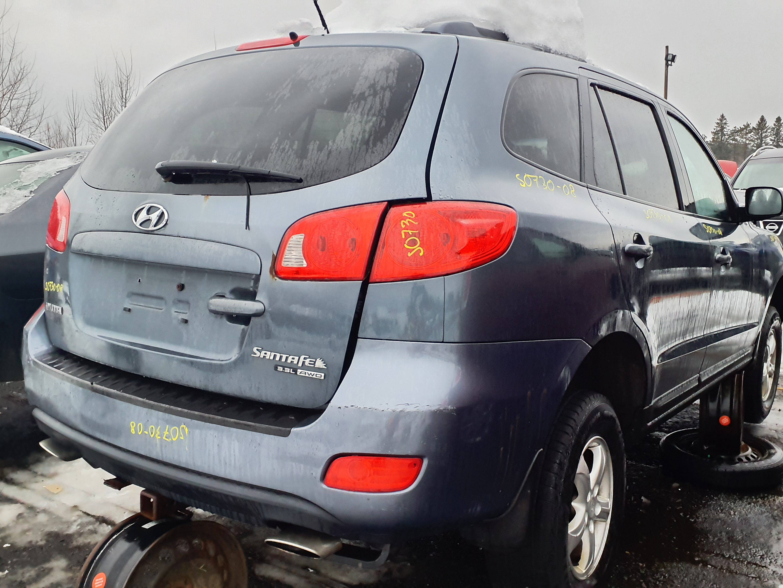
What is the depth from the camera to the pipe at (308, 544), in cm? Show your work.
Opposite edges: (272, 535), (337, 551)
True size across the view: about 15.3 cm
Size in the image = sqrt((337 - 272)^2 + (551 - 535)^2) = 67 px
Focal length: about 690 px
Distance from the camera = focal length * true size / size in the image = 690 * 15.3 / 67 = 157.6 cm
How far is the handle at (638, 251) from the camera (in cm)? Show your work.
Opposite edges: (624, 250), (652, 252)
True size across the view: about 8.6 cm
Size in the image = sqrt((652 - 624)^2 + (252 - 250)^2) = 28 px
Distance from the camera = focal length * true size / size in the image = 690 * 8.6 / 28 = 211.9 cm
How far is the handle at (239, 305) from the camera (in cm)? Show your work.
Opposite edges: (207, 304), (264, 308)
True size across the view: about 14.2 cm
Size in the image = sqrt((264 - 207)^2 + (308 - 304)^2) = 57 px
Distance from the camera = focal length * true size / size in the image = 690 * 14.2 / 57 = 171.9 cm
